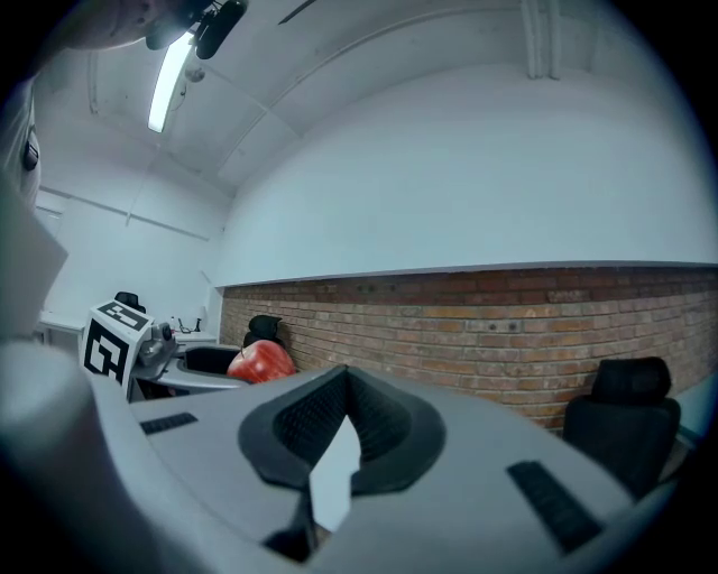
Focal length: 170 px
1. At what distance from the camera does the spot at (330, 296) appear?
approximately 101.7 cm
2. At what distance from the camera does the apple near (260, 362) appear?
approximately 15.6 cm
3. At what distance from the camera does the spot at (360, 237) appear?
approximately 79.5 cm
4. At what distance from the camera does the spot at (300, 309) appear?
approximately 114.1 cm
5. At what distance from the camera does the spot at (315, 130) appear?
approximately 125.0 cm
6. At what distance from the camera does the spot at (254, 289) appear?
approximately 154.4 cm
